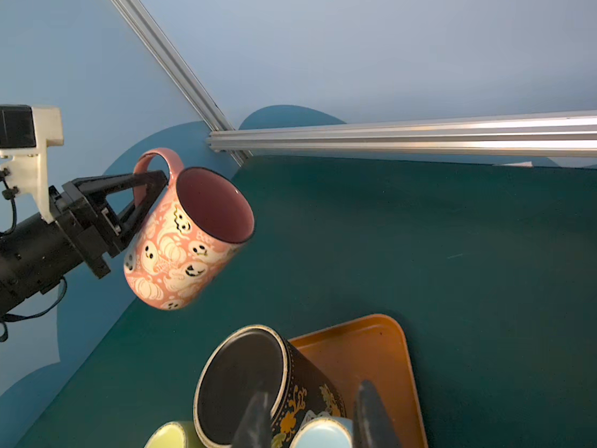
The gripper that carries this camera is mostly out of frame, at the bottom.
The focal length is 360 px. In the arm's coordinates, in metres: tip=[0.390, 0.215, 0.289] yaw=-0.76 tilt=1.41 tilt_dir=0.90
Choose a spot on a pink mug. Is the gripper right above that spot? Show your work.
Pink mug: at (177, 253)
Spot straight below the gripper: below the image
Gap right in the image ~ -0.138 m
Gap up in the image ~ 0.170 m
Image right, in the arm's axes = (cos(yaw), sin(yaw)) = (cos(-0.76), sin(-0.76)) = (0.725, -0.689)
Image up, in the arm's axes = (-sin(yaw), cos(yaw)) = (0.689, 0.725)
Move = gap right * image right + gap up * image up = -0.138 * (0.725, -0.689) + 0.170 * (0.689, 0.725) = (0.017, 0.218) m
Target = tip + move = (0.390, 0.215) + (0.017, 0.218) = (0.407, 0.433) m
Length of the move = sqrt(0.017**2 + 0.218**2) = 0.219 m
Lined up (within 0.02 m)? 0.219 >= 0.02, so no
